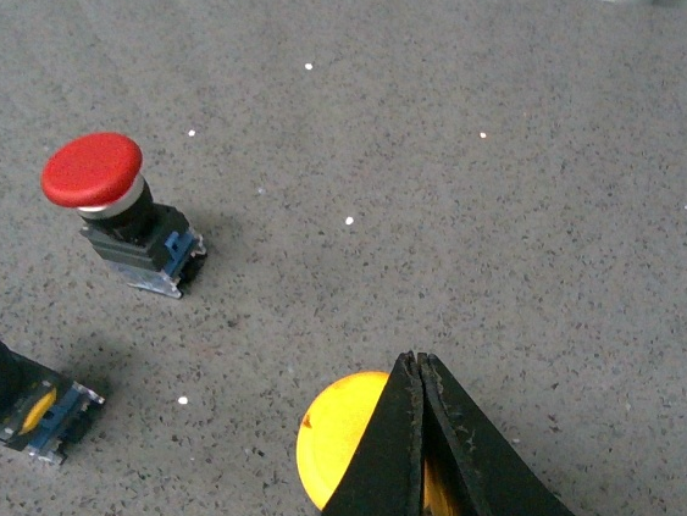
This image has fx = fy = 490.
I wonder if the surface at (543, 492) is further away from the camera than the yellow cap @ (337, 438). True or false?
False
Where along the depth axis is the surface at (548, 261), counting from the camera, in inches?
Looks like 9.2 in.
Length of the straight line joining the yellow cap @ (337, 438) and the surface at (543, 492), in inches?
~2.7 in
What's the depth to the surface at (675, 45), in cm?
I'd estimate 31.6 cm.
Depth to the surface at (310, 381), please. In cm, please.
21.1 cm or so.
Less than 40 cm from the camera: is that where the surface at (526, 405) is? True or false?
True
